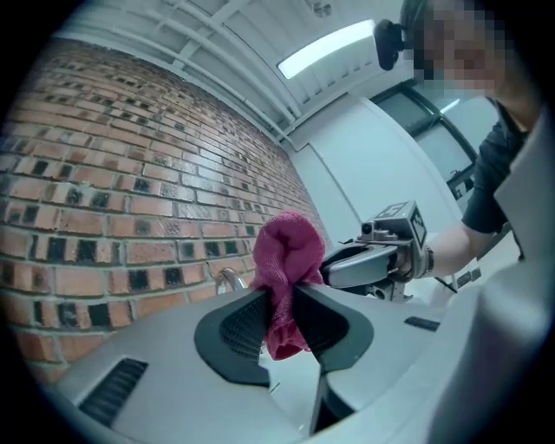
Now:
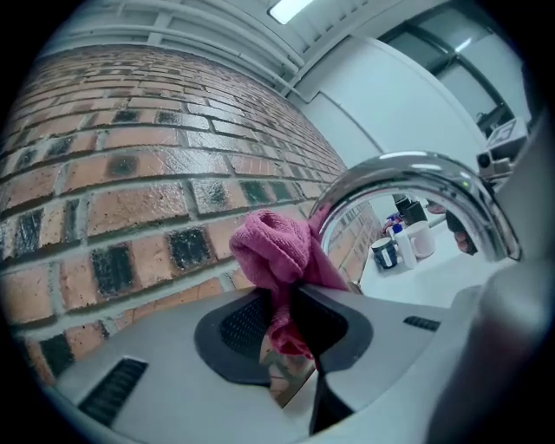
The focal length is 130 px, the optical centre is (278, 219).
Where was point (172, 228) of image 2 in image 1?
[166, 266]
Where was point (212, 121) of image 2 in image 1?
[197, 193]
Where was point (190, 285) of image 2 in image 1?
[170, 292]
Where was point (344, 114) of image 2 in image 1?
[324, 168]
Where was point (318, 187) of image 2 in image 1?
hidden
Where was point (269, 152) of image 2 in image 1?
[232, 216]
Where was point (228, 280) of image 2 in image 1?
[187, 294]
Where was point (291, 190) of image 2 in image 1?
[240, 247]
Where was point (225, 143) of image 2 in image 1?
[202, 213]
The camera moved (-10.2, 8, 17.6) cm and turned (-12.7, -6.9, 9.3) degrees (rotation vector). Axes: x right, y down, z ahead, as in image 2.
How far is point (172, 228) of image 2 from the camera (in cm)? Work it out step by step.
Match in image 1: (166, 266)
Lens distortion: too large to triangulate
Depth ≈ 11.5 cm
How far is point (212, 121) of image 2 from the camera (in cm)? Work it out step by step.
Match in image 1: (197, 193)
Lens distortion: too large to triangulate
Depth ≈ 22.9 cm
